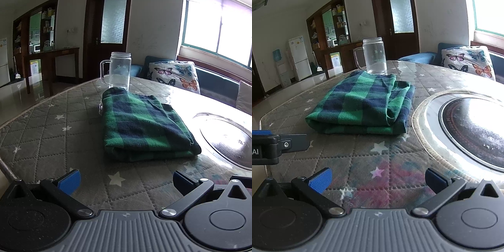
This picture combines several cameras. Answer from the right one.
Find the distance between the point at (x=422, y=29) and the camera. Don't use digits.
Answer:
One hundred seventy-six centimetres.
how much behind the point at (x=277, y=109) is the point at (x=459, y=48)
Don't use digits.
Answer:
Eighty-nine centimetres.
Need to know if the point at (x=378, y=93) is further from the camera than the point at (x=349, y=135). Reply YES or NO.
Answer:
YES.
ok so the point at (x=433, y=142) and the point at (x=336, y=139), which one is further away from the camera in this shot
Answer:
The point at (x=336, y=139).
The point at (x=459, y=48) is how far from the point at (x=378, y=93)? Don't use digits.
Answer:
One hundred sixty-six centimetres.
How much is the distance from the point at (x=433, y=142) to the point at (x=349, y=135)? Don't use digits.
Answer:
Fourteen centimetres.
If you measured straight from the point at (x=422, y=29) to the point at (x=277, y=109) with a ruler, what would you get? Don't use digits.
Answer:
Two hundred nineteen centimetres.
